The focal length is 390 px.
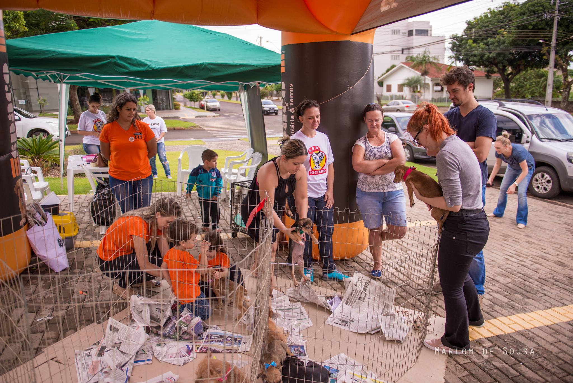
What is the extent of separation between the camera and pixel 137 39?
20.5 ft

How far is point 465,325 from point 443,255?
1.89 feet

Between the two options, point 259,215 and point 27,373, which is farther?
point 259,215

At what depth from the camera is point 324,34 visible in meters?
4.12

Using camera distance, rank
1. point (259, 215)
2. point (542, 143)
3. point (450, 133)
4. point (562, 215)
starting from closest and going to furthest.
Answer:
point (450, 133) → point (259, 215) → point (562, 215) → point (542, 143)

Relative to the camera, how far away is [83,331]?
313cm

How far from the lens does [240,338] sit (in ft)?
9.53

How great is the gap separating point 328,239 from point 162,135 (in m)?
5.91

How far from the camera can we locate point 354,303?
3.30 m

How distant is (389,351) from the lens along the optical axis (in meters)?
2.96

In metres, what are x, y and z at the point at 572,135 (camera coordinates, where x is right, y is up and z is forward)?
(5.97, 1.17, 8.06)

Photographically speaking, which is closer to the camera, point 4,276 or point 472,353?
point 4,276

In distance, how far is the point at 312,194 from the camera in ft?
13.1

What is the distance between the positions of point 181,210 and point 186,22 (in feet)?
7.48

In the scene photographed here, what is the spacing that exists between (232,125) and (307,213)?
21.4 m

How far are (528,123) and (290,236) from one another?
7.27m

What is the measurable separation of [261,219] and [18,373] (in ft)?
6.39

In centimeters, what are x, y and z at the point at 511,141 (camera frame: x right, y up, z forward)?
(469, 104, 804)

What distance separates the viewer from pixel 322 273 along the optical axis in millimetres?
3938

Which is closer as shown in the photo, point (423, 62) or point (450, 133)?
point (450, 133)

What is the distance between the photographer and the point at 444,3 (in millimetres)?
3109

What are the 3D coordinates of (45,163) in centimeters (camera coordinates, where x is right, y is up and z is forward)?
(-611, 71, 978)

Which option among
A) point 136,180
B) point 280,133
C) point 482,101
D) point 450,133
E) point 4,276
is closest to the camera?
point 4,276
